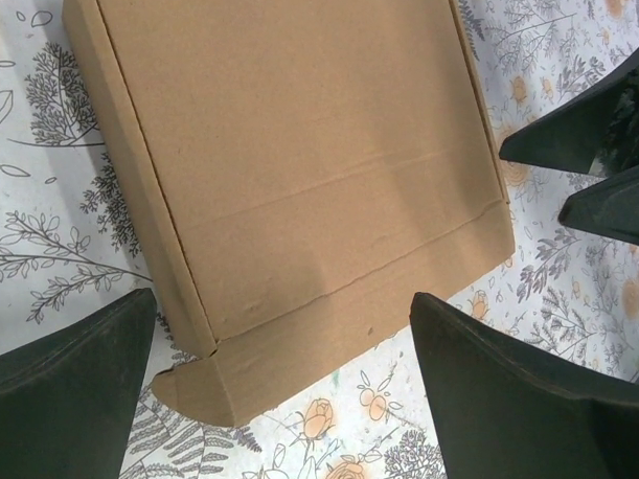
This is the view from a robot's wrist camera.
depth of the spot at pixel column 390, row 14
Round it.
roughly 9 in
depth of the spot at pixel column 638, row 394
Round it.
roughly 3 in
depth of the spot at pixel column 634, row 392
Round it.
roughly 3 in
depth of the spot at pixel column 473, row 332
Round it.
roughly 4 in
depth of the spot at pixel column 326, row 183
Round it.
roughly 7 in
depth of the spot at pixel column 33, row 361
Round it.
roughly 3 in
